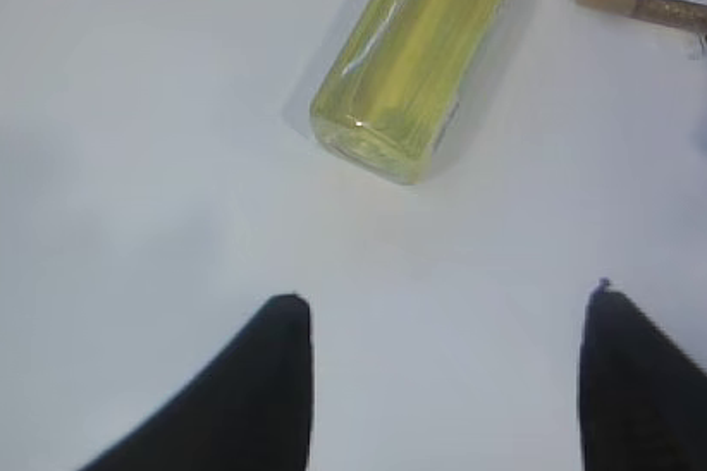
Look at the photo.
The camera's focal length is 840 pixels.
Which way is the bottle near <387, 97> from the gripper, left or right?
left
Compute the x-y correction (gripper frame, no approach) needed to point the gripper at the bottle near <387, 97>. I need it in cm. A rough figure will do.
2 centimetres left; 5 centimetres down
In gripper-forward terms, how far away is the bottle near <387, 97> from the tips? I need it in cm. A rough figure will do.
27 centimetres
